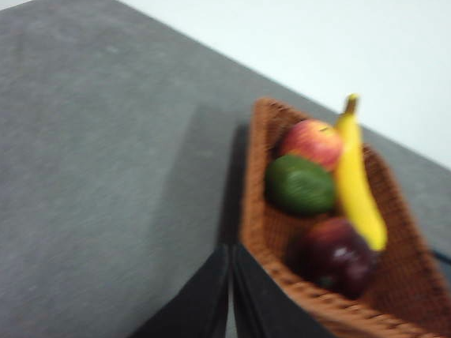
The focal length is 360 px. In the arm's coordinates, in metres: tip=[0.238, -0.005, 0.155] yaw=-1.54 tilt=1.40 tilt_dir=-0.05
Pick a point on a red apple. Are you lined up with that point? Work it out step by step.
Red apple: at (312, 144)
Spot straight below the gripper: below the image
Gap right in the image ≈ 0.117 m
Gap up in the image ≈ 0.259 m
Image right, in the arm's axes = (cos(yaw), sin(yaw)) = (cos(-1.54), sin(-1.54)) = (0.031, -1.000)
Image up, in the arm's axes = (-sin(yaw), cos(yaw)) = (1.000, 0.031)
Move = gap right × image right + gap up × image up = 0.117 × (0.031, -1.000) + 0.259 × (1.000, 0.031) = (0.263, -0.109) m
Goal = tip + move = (0.238, -0.005) + (0.263, -0.109) = (0.501, -0.114) m
Length of the move = √(0.263² + (-0.109)²) = 0.285 m
Lined up (within 0.02 m)? 0.285 ≥ 0.02, so no
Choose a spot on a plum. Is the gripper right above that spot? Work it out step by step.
Plum: at (332, 255)
Spot straight below the gripper: below the image
Gap right in the image ≈ 0.122 m
Gap up in the image ≈ 0.120 m
Image right, in the arm's axes = (cos(yaw), sin(yaw)) = (cos(-1.54), sin(-1.54)) = (0.031, -1.000)
Image up, in the arm's axes = (-sin(yaw), cos(yaw)) = (1.000, 0.031)
Move = gap right × image right + gap up × image up = 0.122 × (0.031, -1.000) + 0.120 × (1.000, 0.031) = (0.124, -0.118) m
Goal = tip + move = (0.238, -0.005) + (0.124, -0.118) = (0.362, -0.123) m
Length of the move = √(0.124² + (-0.118)²) = 0.171 m
Lined up (within 0.02 m)? 0.171 ≥ 0.02, so no
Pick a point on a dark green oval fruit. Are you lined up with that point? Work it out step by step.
Dark green oval fruit: at (300, 185)
Spot straight below the gripper: below the image
Gap right in the image ≈ 0.103 m
Gap up in the image ≈ 0.197 m
Image right, in the arm's axes = (cos(yaw), sin(yaw)) = (cos(-1.54), sin(-1.54)) = (0.031, -1.000)
Image up, in the arm's axes = (-sin(yaw), cos(yaw)) = (1.000, 0.031)
Move = gap right × image right + gap up × image up = 0.103 × (0.031, -1.000) + 0.197 × (1.000, 0.031) = (0.200, -0.097) m
Goal = tip + move = (0.238, -0.005) + (0.200, -0.097) = (0.438, -0.102) m
Length of the move = √(0.200² + (-0.097)²) = 0.222 m
Lined up (within 0.02 m)? 0.222 ≥ 0.02, so no
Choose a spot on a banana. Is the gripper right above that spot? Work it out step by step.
Banana: at (355, 177)
Spot straight below the gripper: below the image
Gap right in the image ≈ 0.180 m
Gap up in the image ≈ 0.252 m
Image right, in the arm's axes = (cos(yaw), sin(yaw)) = (cos(-1.54), sin(-1.54)) = (0.031, -1.000)
Image up, in the arm's axes = (-sin(yaw), cos(yaw)) = (1.000, 0.031)
Move = gap right × image right + gap up × image up = 0.180 × (0.031, -1.000) + 0.252 × (1.000, 0.031) = (0.258, -0.172) m
Goal = tip + move = (0.238, -0.005) + (0.258, -0.172) = (0.496, -0.177) m
Length of the move = √(0.258² + (-0.172)²) = 0.310 m
Lined up (within 0.02 m)? 0.310 ≥ 0.02, so no
